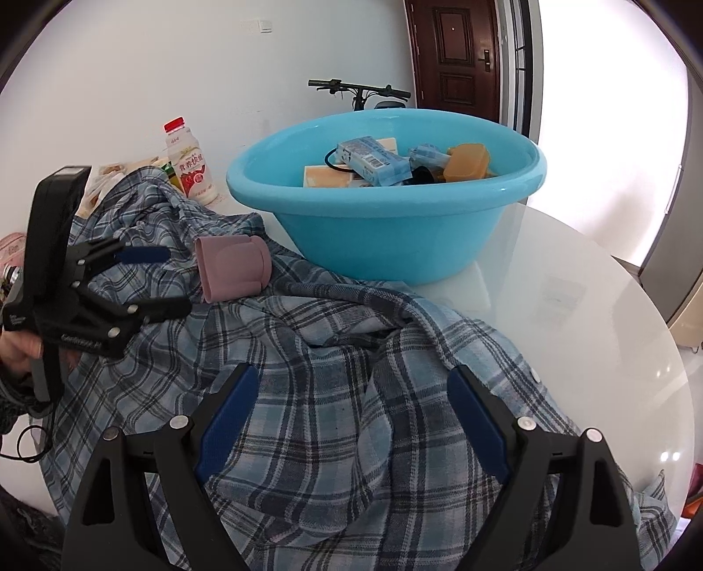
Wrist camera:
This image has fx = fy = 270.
Distance from camera: which is greater, the red-capped milk drink bottle at pixel column 191, row 169 or the round white table at pixel column 571, row 308? -> the red-capped milk drink bottle
How much distance separates the camera from the basin at pixel column 387, row 237? -> 176 millimetres
Say the depth of the plaid shirt at pixel column 330, row 395. -> 173 millimetres
